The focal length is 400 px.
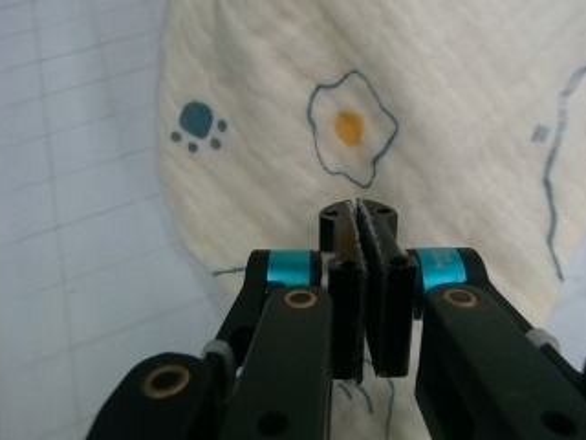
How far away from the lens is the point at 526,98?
13.8cm

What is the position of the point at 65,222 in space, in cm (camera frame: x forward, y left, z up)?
(13.1, 7.3, -0.1)

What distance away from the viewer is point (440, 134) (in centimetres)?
11.9

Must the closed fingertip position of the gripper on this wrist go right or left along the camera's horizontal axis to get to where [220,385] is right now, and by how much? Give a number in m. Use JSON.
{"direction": "left", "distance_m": 0.026}

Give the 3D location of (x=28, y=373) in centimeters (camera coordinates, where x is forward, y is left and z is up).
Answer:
(11.1, 7.2, -4.1)

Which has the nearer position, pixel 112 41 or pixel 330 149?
pixel 330 149

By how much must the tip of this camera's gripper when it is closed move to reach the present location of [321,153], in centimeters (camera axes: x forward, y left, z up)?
(1.3, 0.5, 2.7)

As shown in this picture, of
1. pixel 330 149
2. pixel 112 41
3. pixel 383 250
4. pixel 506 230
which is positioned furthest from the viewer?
pixel 112 41

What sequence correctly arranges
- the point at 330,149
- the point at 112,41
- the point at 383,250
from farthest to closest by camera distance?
the point at 112,41
the point at 330,149
the point at 383,250

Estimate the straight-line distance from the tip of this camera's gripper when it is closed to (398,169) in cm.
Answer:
2.7

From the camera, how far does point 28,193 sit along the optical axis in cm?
13.7

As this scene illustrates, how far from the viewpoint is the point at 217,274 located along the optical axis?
12.0 cm

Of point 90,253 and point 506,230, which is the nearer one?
point 506,230

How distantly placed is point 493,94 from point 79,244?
146 millimetres

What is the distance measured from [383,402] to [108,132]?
0.127m

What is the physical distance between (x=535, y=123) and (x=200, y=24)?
0.435 feet

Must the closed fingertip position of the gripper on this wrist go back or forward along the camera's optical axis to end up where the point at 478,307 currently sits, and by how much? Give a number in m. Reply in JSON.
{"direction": "back", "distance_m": 0.047}

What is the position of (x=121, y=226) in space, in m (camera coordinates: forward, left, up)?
(0.129, 0.054, -0.002)

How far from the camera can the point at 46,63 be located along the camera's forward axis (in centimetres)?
16.3

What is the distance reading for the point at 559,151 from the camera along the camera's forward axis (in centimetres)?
13.3

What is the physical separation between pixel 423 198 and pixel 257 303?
5.9 cm

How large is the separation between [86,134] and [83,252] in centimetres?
4.6

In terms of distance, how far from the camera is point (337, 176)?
4.68 inches

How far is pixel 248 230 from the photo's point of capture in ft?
0.372

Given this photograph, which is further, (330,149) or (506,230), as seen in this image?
(330,149)

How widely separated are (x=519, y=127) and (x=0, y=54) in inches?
7.92

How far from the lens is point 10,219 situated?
133 mm
